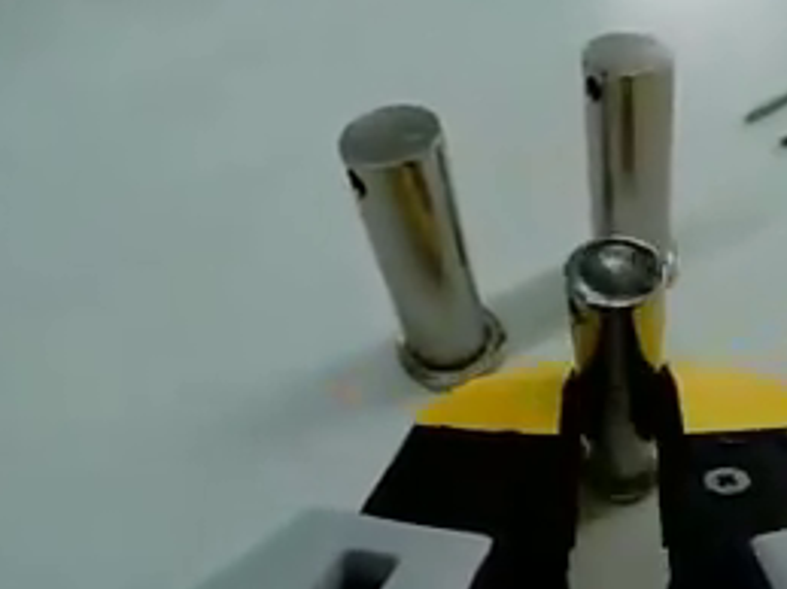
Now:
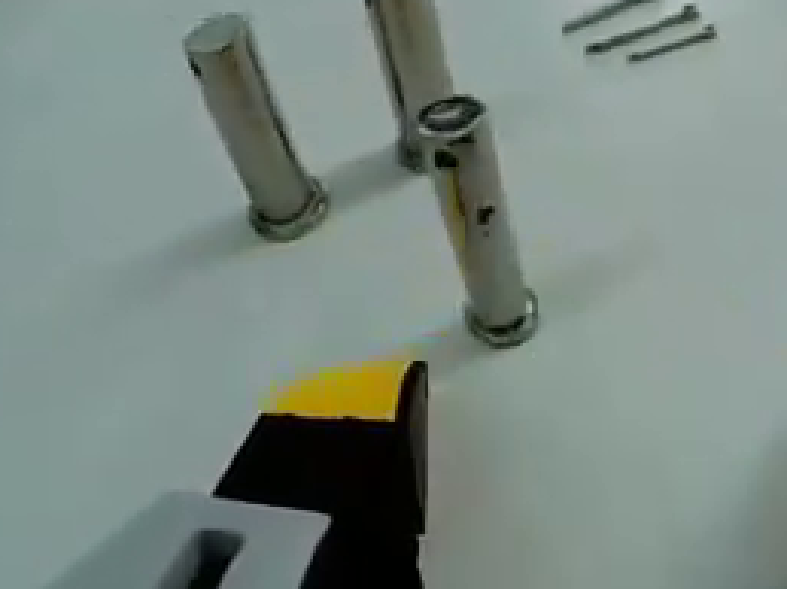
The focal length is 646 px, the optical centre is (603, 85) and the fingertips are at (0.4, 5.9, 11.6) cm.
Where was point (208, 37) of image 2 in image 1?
[380, 149]
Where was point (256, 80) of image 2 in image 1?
[446, 213]
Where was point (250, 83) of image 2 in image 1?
[439, 214]
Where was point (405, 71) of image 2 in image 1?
[619, 182]
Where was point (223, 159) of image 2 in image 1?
[372, 275]
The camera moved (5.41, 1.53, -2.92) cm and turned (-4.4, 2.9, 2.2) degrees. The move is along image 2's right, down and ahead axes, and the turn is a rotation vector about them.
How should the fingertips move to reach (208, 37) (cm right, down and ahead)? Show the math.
In image 1: (380, 149)
Lens distortion: too large to triangulate
Estimated depth ≈ 14.2 cm
Right of the camera ≈ -10.1 cm
Down from the camera ≈ -1.2 cm
Offset = (right, down, depth) − fingertips = (-10.1, -1.2, 14.2) − (0.4, 5.9, 11.6) = (-10.5, -7.1, 2.6) cm
Would the fingertips close on that exact spot? no
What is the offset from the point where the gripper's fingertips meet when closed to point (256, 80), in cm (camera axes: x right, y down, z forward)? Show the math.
In image 1: (446, 213)
Lens distortion: too large to triangulate
Estimated depth ≈ 15.1 cm
Right of the camera ≈ -9.0 cm
Down from the camera ≈ -0.1 cm
Offset = (right, down, depth) − fingertips = (-9.0, -0.1, 15.1) − (0.4, 5.9, 11.6) = (-9.4, -6.0, 3.5) cm
Would the fingertips close on that exact spot? no
